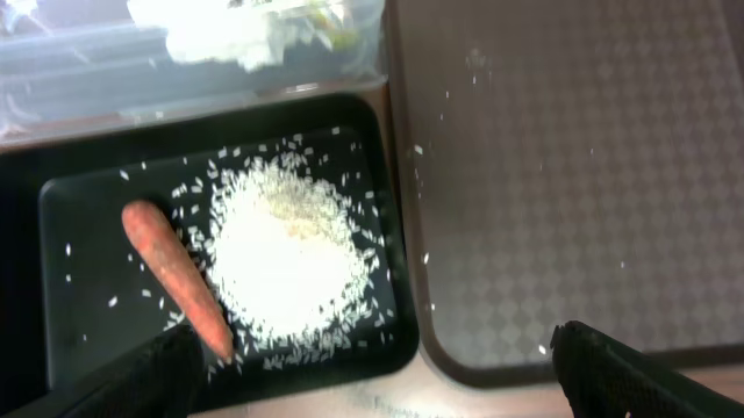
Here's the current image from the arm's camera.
Query: In which direction and by how much should the end effector translate sideways to align with the black tray seen at (86, 192)? In m, please.
Result: 0.217m left, approximately.
Query: The gripper tips — how far from the carrot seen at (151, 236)? In m, please.
Result: My estimate: 0.216m.
Query: How far in front of the tool tip does the black tray seen at (86, 192) sit along the gripper's axis, ignoring sideways offset? In m, please.
Result: Close to 0.187m.
